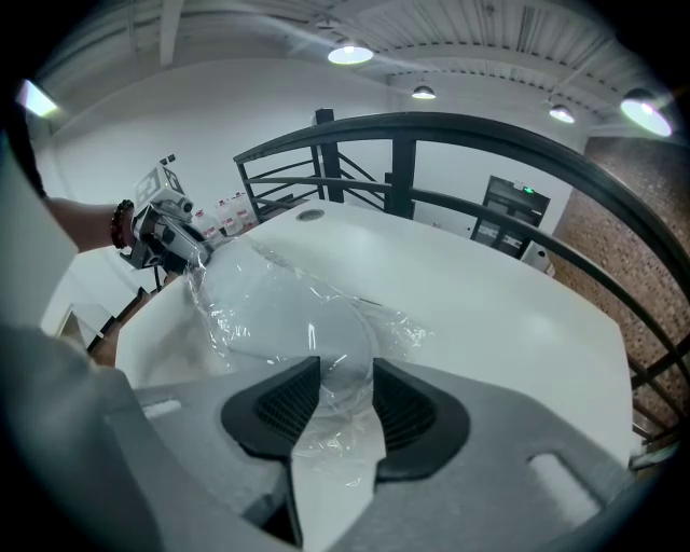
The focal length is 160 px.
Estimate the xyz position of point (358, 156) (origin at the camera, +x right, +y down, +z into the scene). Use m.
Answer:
(0.295, -2.809, 3.281)

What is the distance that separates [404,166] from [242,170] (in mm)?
1378

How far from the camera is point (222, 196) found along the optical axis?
1895 millimetres

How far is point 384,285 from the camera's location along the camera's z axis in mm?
196

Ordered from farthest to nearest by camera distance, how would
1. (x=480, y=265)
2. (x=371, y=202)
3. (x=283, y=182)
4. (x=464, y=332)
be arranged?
(x=371, y=202)
(x=283, y=182)
(x=480, y=265)
(x=464, y=332)

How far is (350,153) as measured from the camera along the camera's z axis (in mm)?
3106

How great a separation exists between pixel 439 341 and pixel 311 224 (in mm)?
304

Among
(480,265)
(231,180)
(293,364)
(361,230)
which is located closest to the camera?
(293,364)

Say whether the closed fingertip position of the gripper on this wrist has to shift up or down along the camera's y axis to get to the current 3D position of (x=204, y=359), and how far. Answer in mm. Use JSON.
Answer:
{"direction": "down", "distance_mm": 40}

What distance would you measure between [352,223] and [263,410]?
31.1 centimetres

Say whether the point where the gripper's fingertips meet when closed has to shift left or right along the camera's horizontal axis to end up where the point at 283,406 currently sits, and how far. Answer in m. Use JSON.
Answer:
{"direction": "left", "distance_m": 0.024}

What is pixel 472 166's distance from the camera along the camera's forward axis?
2962mm

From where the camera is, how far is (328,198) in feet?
6.962

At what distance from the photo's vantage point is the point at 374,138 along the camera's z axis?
40.6 centimetres

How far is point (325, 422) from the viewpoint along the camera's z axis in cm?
10.6

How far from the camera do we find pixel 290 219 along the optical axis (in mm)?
362

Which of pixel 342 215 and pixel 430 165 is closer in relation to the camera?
pixel 342 215

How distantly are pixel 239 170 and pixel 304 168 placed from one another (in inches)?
64.94

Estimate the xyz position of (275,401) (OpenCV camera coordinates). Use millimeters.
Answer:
(-32, 57, 60)

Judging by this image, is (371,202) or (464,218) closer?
(371,202)

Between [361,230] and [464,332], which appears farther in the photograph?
[361,230]

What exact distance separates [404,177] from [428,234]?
0.295m

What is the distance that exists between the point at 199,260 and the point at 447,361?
1.059 feet

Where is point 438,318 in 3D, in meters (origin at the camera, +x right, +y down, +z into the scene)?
(0.097, 0.044, 0.156)

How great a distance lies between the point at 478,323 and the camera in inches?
5.62

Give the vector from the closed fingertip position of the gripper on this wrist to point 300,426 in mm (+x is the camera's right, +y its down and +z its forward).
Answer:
(-21, 40, -28)

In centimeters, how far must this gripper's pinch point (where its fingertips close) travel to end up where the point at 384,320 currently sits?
7.2
